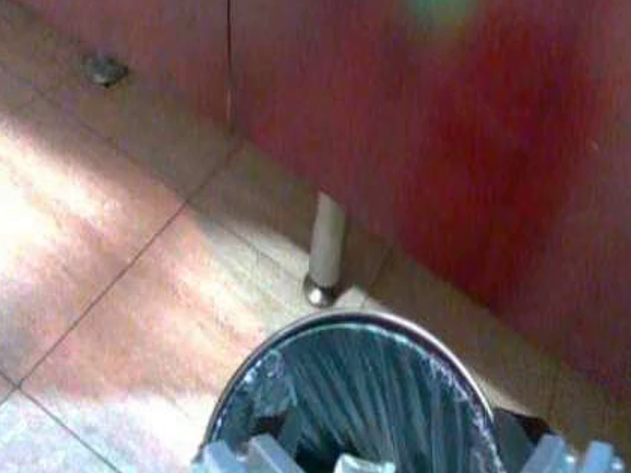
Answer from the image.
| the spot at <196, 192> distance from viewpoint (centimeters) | 83.4 |
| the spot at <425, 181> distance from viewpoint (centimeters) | 50.4 |
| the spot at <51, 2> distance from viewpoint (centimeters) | 70.4 |
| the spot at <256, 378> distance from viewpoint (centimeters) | 37.9 |
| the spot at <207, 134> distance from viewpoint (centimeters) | 91.0 |
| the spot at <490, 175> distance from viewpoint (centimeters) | 45.9 |
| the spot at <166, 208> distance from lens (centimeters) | 81.0 |
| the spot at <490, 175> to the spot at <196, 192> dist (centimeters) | 52.0 |
